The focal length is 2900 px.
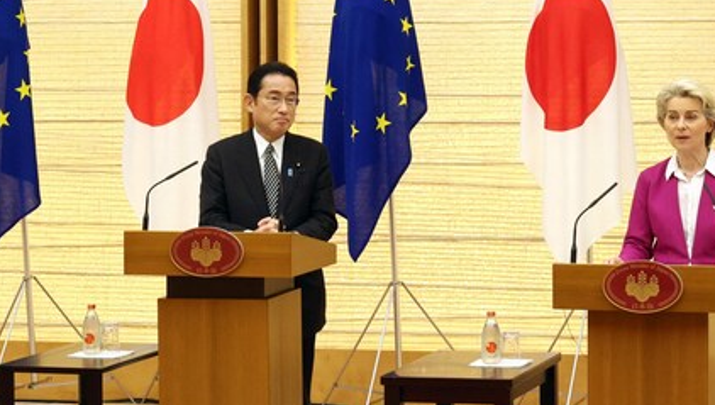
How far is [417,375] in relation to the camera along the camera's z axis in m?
8.85

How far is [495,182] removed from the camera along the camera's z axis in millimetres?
14452

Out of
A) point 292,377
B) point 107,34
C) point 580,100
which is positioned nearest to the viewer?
point 292,377

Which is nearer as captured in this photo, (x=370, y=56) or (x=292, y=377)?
(x=292, y=377)

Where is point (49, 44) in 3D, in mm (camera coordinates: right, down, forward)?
(-1624, -832, 15284)

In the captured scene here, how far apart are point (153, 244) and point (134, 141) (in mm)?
4961

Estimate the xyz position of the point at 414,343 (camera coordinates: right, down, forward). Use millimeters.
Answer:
(287, 712, 14657)

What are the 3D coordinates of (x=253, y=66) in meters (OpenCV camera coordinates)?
(-0.54, -0.70, 14.89)

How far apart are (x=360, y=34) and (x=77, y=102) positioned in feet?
8.89

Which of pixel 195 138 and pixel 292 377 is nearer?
pixel 292 377

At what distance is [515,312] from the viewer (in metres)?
14.4

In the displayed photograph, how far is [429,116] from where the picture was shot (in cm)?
1459

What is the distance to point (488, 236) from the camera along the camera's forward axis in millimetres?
14476

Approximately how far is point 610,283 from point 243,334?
1297 mm

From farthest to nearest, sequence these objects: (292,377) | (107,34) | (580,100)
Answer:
(107,34) > (580,100) > (292,377)

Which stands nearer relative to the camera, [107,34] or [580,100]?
[580,100]

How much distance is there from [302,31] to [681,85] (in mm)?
5996

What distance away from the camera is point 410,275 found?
1466cm

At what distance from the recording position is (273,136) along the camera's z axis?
9.98 m

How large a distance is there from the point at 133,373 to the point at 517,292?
2.15 m

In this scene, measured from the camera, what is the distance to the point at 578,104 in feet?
42.1

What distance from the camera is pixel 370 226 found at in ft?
42.7

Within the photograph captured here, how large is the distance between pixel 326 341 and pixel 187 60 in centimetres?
198
